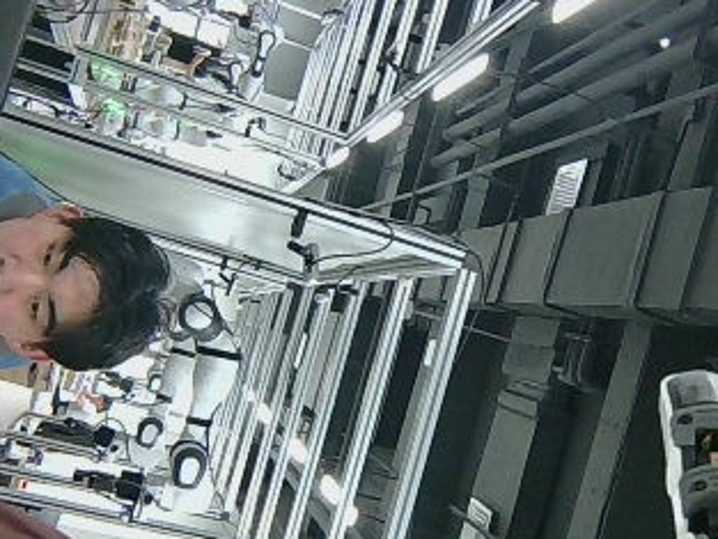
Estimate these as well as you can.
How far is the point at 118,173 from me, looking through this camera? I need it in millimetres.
2352 mm
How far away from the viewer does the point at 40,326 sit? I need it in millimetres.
1168 mm
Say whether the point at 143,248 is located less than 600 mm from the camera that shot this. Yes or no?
no
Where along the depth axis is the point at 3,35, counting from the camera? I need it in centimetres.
65 cm
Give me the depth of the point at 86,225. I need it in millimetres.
1191 mm
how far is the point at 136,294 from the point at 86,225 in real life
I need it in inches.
4 in
